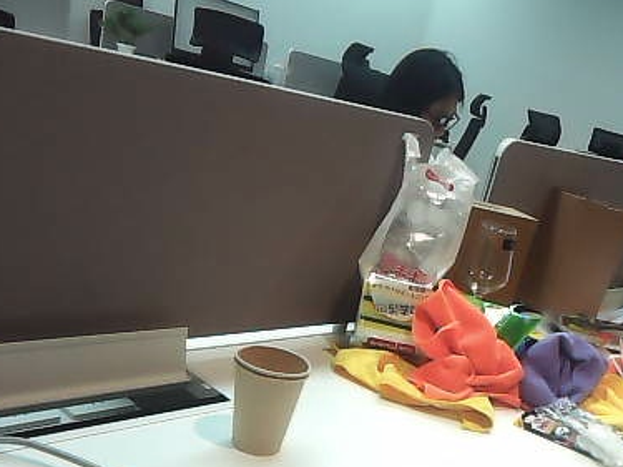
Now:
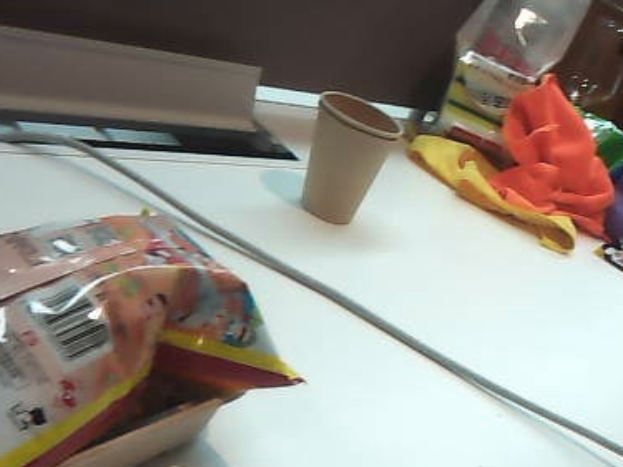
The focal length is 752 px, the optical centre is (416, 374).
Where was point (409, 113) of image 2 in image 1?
[332, 328]
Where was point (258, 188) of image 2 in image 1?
[192, 438]
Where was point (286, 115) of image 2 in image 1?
[217, 358]
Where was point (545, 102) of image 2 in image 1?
[445, 304]
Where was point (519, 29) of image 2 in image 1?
[412, 247]
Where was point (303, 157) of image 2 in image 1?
[231, 397]
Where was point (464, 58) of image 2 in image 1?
[368, 280]
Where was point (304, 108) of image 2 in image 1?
[233, 348]
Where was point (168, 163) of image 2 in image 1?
[109, 434]
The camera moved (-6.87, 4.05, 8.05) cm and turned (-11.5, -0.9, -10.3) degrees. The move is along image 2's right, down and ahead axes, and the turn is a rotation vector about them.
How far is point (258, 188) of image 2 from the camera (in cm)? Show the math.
In image 1: (192, 438)
Lens distortion: small
Without the rotation = (192, 438) rotated by (11.5, 0.9, 10.3) degrees = (209, 247)
Shift in y = 247 - 188 = 59 px
Pixels from centre = 247 - 374 = -127 px
Depth = (focal length * move down - pixels from centre * move ahead) / shift = (752 * 4.05 - (-127) * 8.05) / 59 = (3045.6 - (-1022.35)) / 59 = 4067.95 / 59 = 68.9 cm
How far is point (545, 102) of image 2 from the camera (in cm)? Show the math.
In image 1: (445, 304)
Lens distortion: small
Without the rotation = (445, 304) rotated by (11.5, 0.9, 10.3) degrees = (485, 155)
Shift in x = 485 - 545 = -60 px
Pixels from centre = 485 - 416 = 69 px
Depth = (focal length * move right - pixels from centre * move ahead) / shift = (752 * (-6.87) - 69 * 8.05) / (-60) = (-5166.24 - 555.45) / (-60) = -5721.69 / (-60) = 95.4 cm
